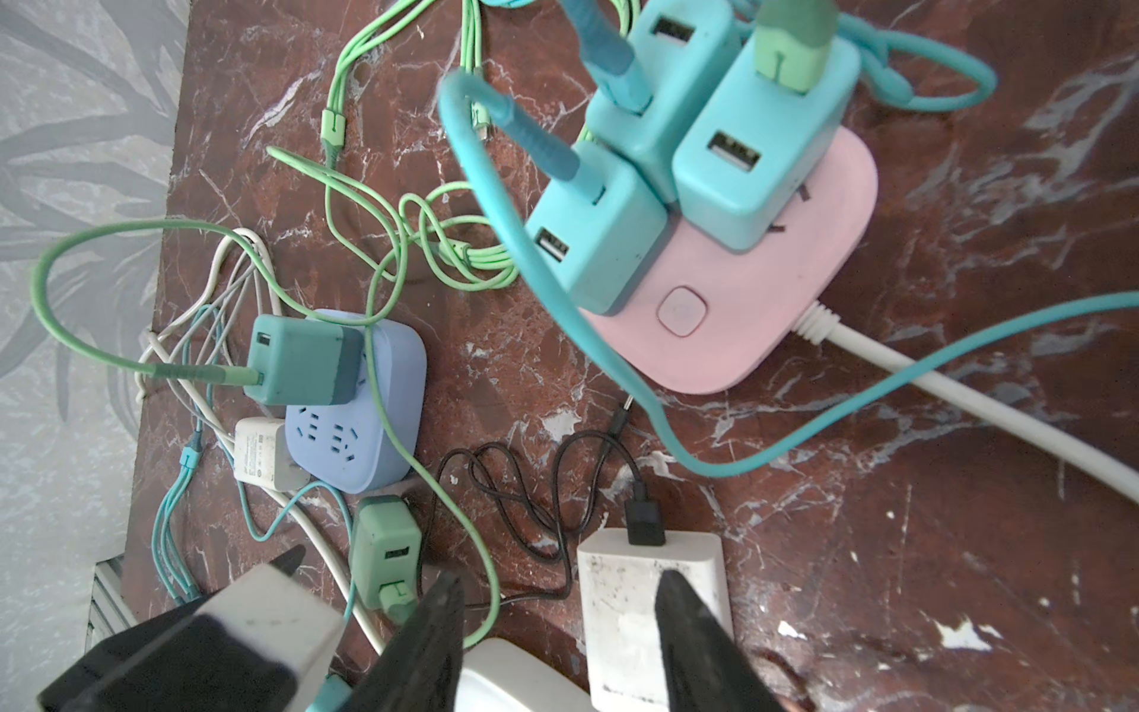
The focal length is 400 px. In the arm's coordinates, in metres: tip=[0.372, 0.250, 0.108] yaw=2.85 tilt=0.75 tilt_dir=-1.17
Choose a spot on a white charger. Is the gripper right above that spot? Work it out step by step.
White charger: at (619, 569)
Going straight down, the gripper lands at: (650, 506)
Offset right in the picture ≈ -0.009 m
Offset up in the picture ≈ -0.019 m
Picture right, in the arm's axes = (cos(yaw), sin(yaw)) = (cos(2.85), sin(2.85)) = (-0.958, 0.287)
Picture up, in the arm's axes = (-sin(yaw), cos(yaw)) = (-0.287, -0.958)
Move = offset right * picture right + offset up * picture up = -0.009 * (-0.958, 0.287) + (-0.019) * (-0.287, -0.958) = (0.014, 0.016) m
Target = tip + move = (0.372, 0.250) + (0.014, 0.016) = (0.386, 0.266) m
Distance to move = sqrt(0.014^2 + 0.016^2) = 0.021 m
Lined up (within 0.02 m)? 0.021 >= 0.02, so no
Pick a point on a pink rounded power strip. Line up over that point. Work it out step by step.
Pink rounded power strip: at (713, 305)
Going straight down, the gripper lands at: (650, 506)
Offset right in the picture ≈ 0.030 m
Offset up in the picture ≈ 0.072 m
Picture right, in the arm's axes = (cos(yaw), sin(yaw)) = (cos(2.85), sin(2.85)) = (-0.958, 0.287)
Picture up, in the arm's axes = (-sin(yaw), cos(yaw)) = (-0.287, -0.958)
Move = offset right * picture right + offset up * picture up = 0.030 * (-0.958, 0.287) + 0.072 * (-0.287, -0.958) = (-0.049, -0.060) m
Target = tip + move = (0.372, 0.250) + (-0.049, -0.060) = (0.323, 0.190) m
Distance to move = sqrt((-0.049)^2 + (-0.060)^2) = 0.077 m
Lined up before moving (within 0.02 m)? 0.077 >= 0.02, so no
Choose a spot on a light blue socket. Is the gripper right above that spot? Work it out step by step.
Light blue socket: at (785, 124)
Going straight down, the gripper lands at: (650, 506)
Offset right in the picture ≈ 0.052 m
Offset up in the picture ≈ 0.100 m
Picture right, in the arm's axes = (cos(yaw), sin(yaw)) = (cos(2.85), sin(2.85)) = (-0.958, 0.287)
Picture up, in the arm's axes = (-sin(yaw), cos(yaw)) = (-0.287, -0.958)
Move = offset right * picture right + offset up * picture up = 0.052 * (-0.958, 0.287) + 0.100 * (-0.287, -0.958) = (-0.079, -0.081) m
Target = tip + move = (0.372, 0.250) + (-0.079, -0.081) = (0.293, 0.169) m
Distance to move = sqrt((-0.079)^2 + (-0.081)^2) = 0.113 m
Lined up (within 0.02 m)? 0.113 >= 0.02, so no
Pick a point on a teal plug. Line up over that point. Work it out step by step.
Teal plug: at (598, 241)
Going straight down, the gripper lands at: (650, 506)
Offset right in the picture ≈ 0.006 m, ignoring height (the point only appears left of the landing spot because of the viewpoint)
Offset up in the picture ≈ 0.083 m
Picture right, in the arm's axes = (cos(yaw), sin(yaw)) = (cos(2.85), sin(2.85)) = (-0.958, 0.287)
Picture up, in the arm's axes = (-sin(yaw), cos(yaw)) = (-0.287, -0.958)
Move = offset right * picture right + offset up * picture up = 0.006 * (-0.958, 0.287) + 0.083 * (-0.287, -0.958) = (-0.030, -0.078) m
Target = tip + move = (0.372, 0.250) + (-0.030, -0.078) = (0.342, 0.172) m
Distance to move = sqrt((-0.030)^2 + (-0.078)^2) = 0.084 m
Lined up before moving (within 0.02 m)? 0.084 >= 0.02, so no
